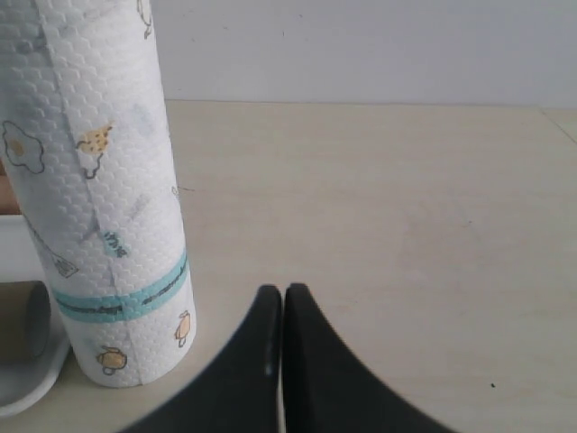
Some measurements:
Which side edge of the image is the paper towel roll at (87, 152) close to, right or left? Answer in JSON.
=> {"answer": "left"}
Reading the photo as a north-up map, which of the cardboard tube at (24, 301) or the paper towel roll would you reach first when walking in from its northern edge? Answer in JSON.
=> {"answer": "the paper towel roll"}
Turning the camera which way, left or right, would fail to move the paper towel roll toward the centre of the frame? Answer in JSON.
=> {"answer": "right"}
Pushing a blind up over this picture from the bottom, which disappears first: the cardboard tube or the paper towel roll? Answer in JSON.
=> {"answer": "the cardboard tube"}
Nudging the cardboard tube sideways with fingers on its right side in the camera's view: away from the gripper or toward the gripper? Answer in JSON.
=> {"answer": "away from the gripper"}
